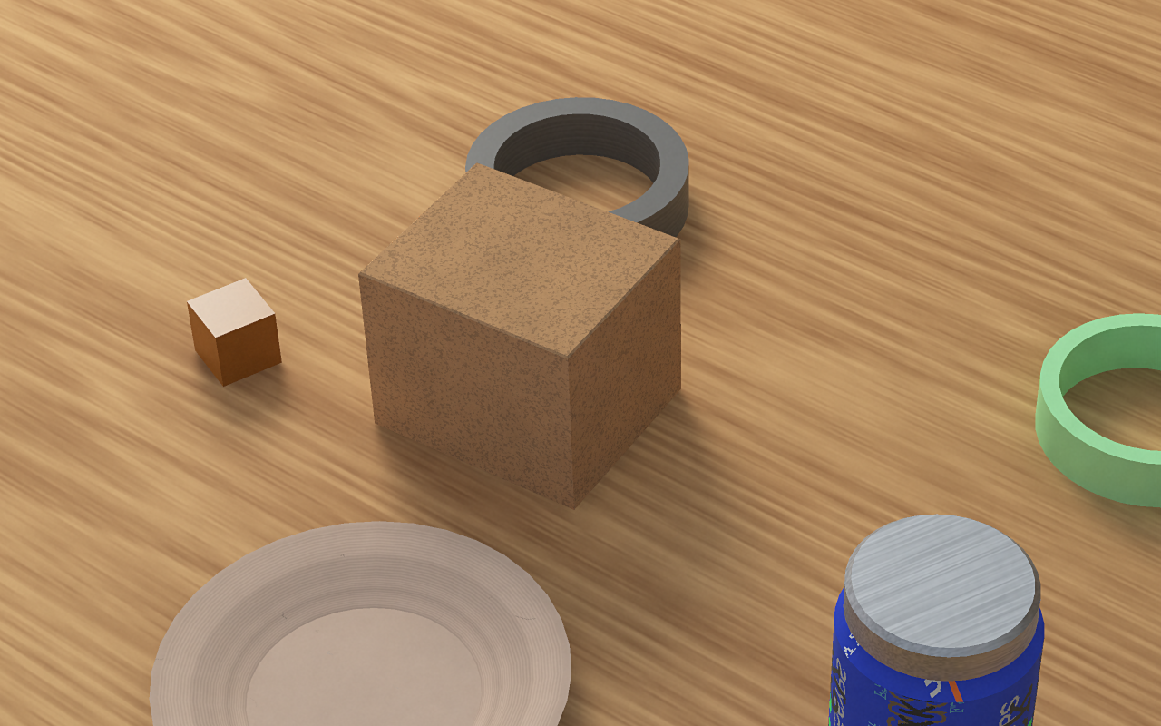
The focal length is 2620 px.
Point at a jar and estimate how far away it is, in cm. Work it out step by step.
Location: (937, 628)
Opposite edges: (834, 620), (1042, 620)
Span in pixels = 1042 − 834 = 208 px
Actual span ≈ 6.5 cm
Depth = focal length × actual span ÷ span in pixels = 2620 × 6.5 ÷ 208 = 81.9 cm
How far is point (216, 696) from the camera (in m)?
0.978
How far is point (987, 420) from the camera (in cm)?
109.2
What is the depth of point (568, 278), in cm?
103.8
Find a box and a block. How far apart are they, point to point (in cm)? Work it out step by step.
Box: pixel (523, 332), depth ≈ 101.4 cm
Block: pixel (234, 331), depth ≈ 110.6 cm
Difference across the image ≈ 12.4 cm
Depth difference = 110.6 − 101.4 = 9.2 cm
Total distance = √(difference across the image² + depth difference²) = √(12.4² + 9.2²) = 15.4 cm
